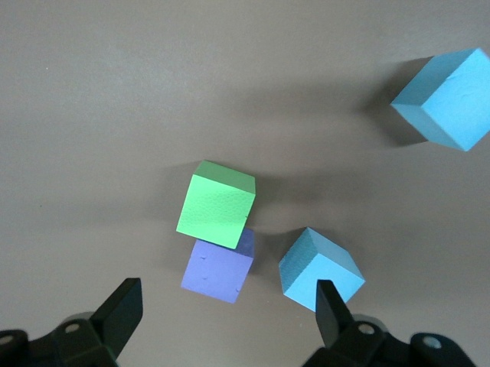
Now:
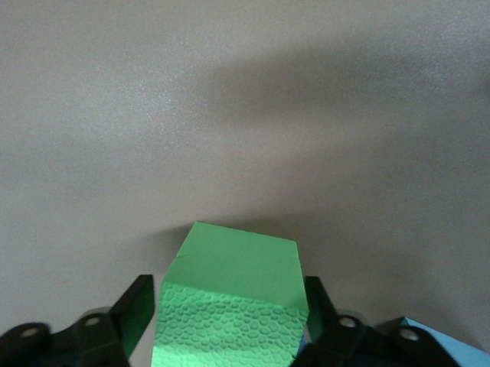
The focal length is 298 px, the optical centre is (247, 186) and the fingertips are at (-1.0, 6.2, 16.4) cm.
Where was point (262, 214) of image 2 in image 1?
[239, 161]
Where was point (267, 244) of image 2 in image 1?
[240, 175]
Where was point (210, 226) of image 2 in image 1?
[211, 163]
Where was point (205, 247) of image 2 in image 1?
[210, 168]
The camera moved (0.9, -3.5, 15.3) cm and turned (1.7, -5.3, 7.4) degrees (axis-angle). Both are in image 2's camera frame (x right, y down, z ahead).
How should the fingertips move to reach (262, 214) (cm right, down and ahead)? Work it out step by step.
In image 1: (239, 161)
Lens distortion: small
Without the rotation = (239, 161) rotated by (-1.7, 5.3, -7.4) degrees = (264, 169)
Disparity in y = 169 − 214 = -45 px
Pixels from centre = 169 − 186 = -17 px
Depth = (focal length × move down − pixels from centre × move ahead) / disparity = (298 × (-3.5) − (-17) × 15.3) / (-45) = (-1043 − (-260.1)) / (-45) = -782.9 / (-45) = 17.4 cm
Right of the camera = (x − centre x) × depth / focal length = (262 − 247) × 17.4 / 298 = 0.9 cm
Down from the camera = (y − centre y) × depth / focal length = (214 − 186) × 17.4 / 298 = 1.6 cm
From the fingertips = (right, down, depth) − fingertips = (0.9, 1.6, 17.4) − (-1.0, 6.2, 16.4) = (1.9, -4.6, 1.0) cm
Between the fingers? no
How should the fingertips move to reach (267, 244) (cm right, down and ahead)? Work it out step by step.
In image 1: (240, 175)
Lens distortion: small
Without the rotation = (240, 175) rotated by (-1.7, 5.3, -7.4) degrees = (267, 183)
Disparity in y = 183 − 244 = -61 px
Pixels from centre = 183 − 186 = -3 px
Depth = (focal length × move down − pixels from centre × move ahead) / disparity = (298 × (-3.5) − (-3) × 15.3) / (-61) = (-1043 − (-45.9)) / (-61) = -997.1 / (-61) = 16.3 cm
Right of the camera = (x − centre x) × depth / focal length = (267 − 247) × 16.3 / 298 = 1.1 cm
Down from the camera = (y − centre y) × depth / focal length = (244 − 186) × 16.3 / 298 = 3.2 cm
From the fingertips = (right, down, depth) − fingertips = (1.1, 3.2, 16.3) − (-1.0, 6.2, 16.4) = (2.1, -3.0, -0.1) cm
Between the fingers? no
